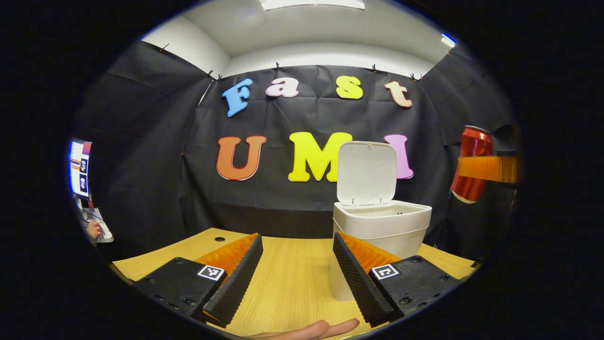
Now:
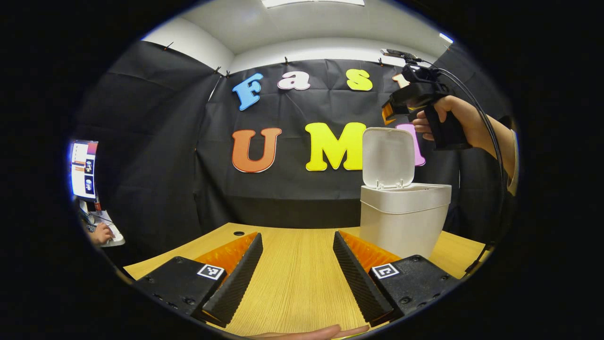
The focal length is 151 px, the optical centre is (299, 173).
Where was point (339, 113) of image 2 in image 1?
[325, 122]
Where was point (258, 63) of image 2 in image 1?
[251, 68]
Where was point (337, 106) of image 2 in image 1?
[324, 115]
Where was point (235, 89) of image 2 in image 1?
[224, 94]
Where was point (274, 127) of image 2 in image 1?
[259, 135]
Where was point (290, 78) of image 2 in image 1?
[279, 85]
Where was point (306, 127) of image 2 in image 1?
[291, 136]
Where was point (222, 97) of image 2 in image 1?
[211, 102]
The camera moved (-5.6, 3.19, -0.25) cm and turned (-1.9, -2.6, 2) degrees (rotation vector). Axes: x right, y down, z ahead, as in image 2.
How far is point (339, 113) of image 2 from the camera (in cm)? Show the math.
Same point in image 1: (325, 122)
Lens distortion: too large to triangulate
Estimated depth ≈ 77.7 cm
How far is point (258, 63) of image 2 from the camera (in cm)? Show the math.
Same point in image 1: (251, 68)
Lens distortion: too large to triangulate
Estimated depth ≈ 85.4 cm
